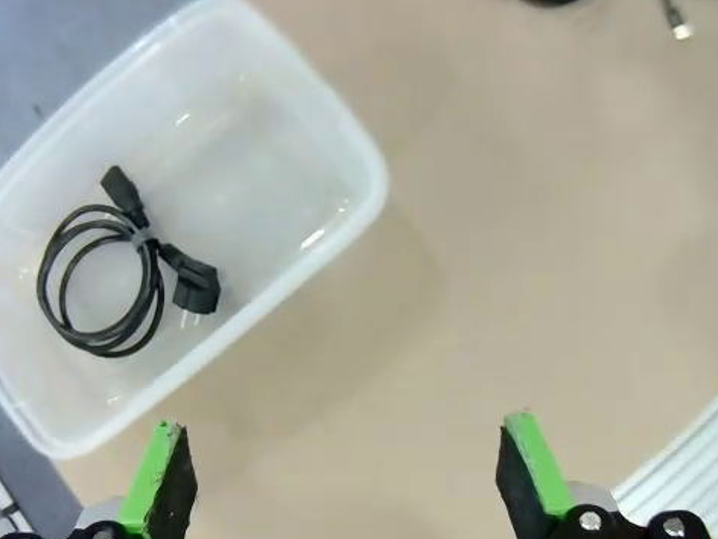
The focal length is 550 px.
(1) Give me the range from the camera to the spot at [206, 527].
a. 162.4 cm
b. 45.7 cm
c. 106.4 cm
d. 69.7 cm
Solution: b.
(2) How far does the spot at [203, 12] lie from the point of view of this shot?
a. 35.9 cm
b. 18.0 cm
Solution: a.
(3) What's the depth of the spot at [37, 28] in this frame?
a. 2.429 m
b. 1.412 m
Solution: b.
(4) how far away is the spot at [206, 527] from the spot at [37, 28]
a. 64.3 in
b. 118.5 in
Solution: a.
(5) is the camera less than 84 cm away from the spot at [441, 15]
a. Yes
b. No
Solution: a.
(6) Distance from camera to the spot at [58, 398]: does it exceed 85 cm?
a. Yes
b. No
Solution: b.
